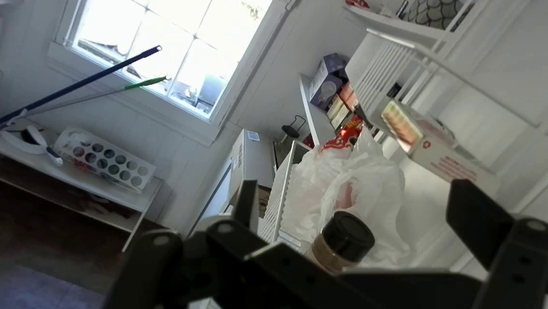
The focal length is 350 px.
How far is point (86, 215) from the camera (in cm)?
170.4
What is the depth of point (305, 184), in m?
0.41
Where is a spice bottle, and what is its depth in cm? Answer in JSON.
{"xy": [342, 243], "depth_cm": 29.4}
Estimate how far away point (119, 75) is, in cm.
164.5
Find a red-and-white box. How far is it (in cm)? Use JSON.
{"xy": [431, 146], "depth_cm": 21.8}
